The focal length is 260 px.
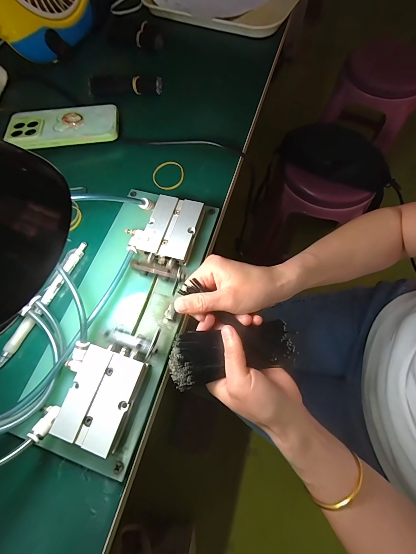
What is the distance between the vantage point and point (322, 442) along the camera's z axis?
246mm

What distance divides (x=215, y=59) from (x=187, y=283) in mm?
542

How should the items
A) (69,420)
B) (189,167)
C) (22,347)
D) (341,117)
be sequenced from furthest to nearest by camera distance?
1. (341,117)
2. (189,167)
3. (22,347)
4. (69,420)

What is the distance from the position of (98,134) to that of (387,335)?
0.512 metres

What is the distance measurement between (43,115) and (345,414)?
2.244 ft

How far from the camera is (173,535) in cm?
72.4

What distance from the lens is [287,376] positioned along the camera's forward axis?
26.2 cm

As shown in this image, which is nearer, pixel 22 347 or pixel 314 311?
pixel 22 347

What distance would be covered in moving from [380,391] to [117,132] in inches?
20.67

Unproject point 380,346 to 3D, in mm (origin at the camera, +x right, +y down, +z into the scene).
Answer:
(258, 103, 389)

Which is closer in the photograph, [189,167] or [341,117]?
[189,167]

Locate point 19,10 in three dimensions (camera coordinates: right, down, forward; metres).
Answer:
(-0.285, -0.403, 0.370)

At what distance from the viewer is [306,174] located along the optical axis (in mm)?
690

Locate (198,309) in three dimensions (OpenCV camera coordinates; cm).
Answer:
(-0.8, 2.9, 24.1)

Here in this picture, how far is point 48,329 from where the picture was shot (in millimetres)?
264

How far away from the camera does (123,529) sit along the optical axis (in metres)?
0.703

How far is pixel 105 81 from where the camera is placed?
407 millimetres

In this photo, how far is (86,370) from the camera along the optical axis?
9.48 inches

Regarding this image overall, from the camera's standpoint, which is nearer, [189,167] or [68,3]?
[189,167]

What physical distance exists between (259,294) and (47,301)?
229 mm

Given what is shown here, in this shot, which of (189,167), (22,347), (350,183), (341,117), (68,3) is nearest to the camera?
(22,347)

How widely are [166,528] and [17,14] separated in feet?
3.756

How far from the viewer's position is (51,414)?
0.234m
